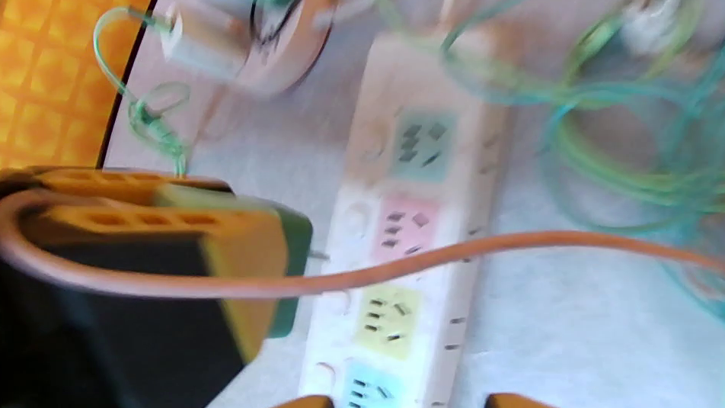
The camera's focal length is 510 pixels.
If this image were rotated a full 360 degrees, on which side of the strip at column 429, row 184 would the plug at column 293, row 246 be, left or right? left
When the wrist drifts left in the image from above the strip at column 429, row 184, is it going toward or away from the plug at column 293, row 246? toward
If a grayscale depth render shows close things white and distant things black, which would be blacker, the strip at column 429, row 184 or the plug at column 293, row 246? the strip
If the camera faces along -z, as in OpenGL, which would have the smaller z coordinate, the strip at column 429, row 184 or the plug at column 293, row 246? the strip
